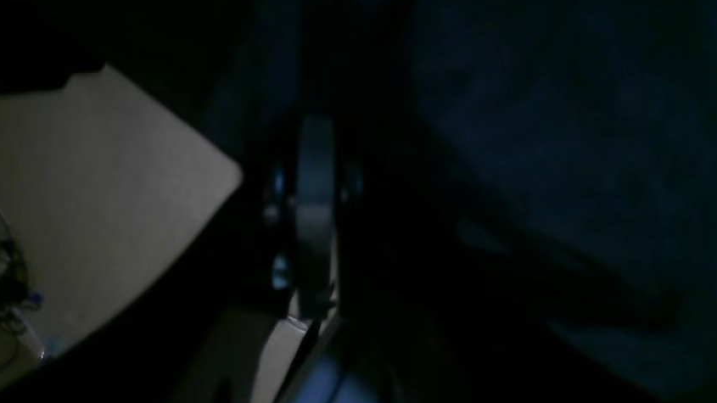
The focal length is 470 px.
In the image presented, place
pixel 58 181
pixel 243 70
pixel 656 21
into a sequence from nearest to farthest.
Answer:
pixel 656 21
pixel 243 70
pixel 58 181

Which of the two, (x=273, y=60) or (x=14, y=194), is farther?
(x=14, y=194)

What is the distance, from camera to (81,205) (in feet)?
4.72

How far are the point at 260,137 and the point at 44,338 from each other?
2.17 m

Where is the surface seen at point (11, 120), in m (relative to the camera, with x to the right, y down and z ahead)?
(-1.101, -0.255, 1.383)

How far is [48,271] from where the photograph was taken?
5.402 ft

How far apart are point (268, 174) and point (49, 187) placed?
1695mm

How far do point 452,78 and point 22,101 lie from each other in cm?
160.1

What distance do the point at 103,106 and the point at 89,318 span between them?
0.88 m

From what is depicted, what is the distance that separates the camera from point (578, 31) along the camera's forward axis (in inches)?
5.41

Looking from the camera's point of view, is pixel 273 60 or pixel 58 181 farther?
pixel 58 181

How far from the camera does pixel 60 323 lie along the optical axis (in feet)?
5.79

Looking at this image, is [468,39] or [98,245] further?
[98,245]

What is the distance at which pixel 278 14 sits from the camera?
17.0cm

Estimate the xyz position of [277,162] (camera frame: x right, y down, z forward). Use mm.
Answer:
(-16, -8, 90)

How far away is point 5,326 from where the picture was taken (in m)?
1.92

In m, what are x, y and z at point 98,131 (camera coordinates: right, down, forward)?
(-0.754, -0.203, 1.283)

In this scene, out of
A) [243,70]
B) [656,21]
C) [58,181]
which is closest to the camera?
[656,21]

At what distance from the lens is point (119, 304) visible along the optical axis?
1588 mm

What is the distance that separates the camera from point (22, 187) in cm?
150.1

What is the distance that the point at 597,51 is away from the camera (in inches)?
5.43

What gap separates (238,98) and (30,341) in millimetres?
2275

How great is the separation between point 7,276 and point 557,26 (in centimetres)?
220.3
